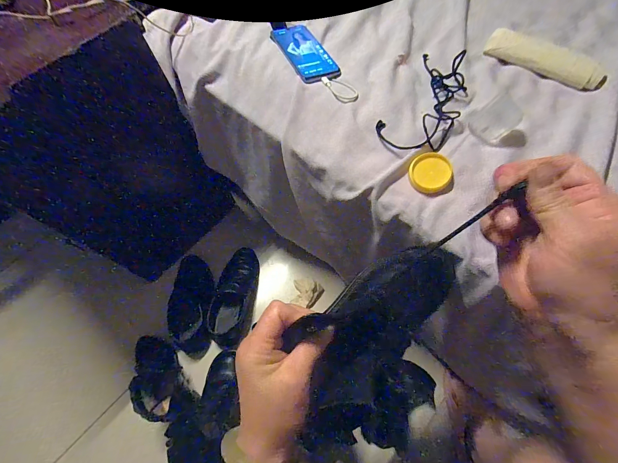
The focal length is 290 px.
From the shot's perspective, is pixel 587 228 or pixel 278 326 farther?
pixel 278 326

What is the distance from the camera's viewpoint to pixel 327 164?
0.460 meters

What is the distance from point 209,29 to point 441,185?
516 millimetres

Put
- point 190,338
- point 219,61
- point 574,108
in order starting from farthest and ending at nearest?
point 190,338 > point 219,61 > point 574,108

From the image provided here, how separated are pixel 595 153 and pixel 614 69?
0.684 feet

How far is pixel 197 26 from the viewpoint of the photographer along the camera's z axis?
0.564m

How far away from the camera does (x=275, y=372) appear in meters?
0.223

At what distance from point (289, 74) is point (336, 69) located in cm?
8.2

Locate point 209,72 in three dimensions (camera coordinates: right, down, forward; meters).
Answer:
(-0.187, -0.300, 0.545)

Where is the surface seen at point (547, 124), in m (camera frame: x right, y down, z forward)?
(0.356, -0.160, 0.434)

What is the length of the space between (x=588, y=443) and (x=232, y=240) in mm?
779

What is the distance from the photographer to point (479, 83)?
0.476 m

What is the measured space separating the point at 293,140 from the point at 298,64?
0.473ft

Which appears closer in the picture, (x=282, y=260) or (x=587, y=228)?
(x=587, y=228)

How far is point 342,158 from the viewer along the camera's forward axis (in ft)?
1.486

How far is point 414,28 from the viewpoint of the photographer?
1.839 ft

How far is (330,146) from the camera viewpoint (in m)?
0.462

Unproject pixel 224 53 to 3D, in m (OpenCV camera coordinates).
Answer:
(-0.155, -0.327, 0.534)

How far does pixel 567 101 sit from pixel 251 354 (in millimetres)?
574

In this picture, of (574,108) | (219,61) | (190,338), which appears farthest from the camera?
(190,338)

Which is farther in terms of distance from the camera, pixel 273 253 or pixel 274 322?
pixel 273 253

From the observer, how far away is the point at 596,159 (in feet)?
1.262

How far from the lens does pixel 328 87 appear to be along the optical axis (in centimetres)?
48.4
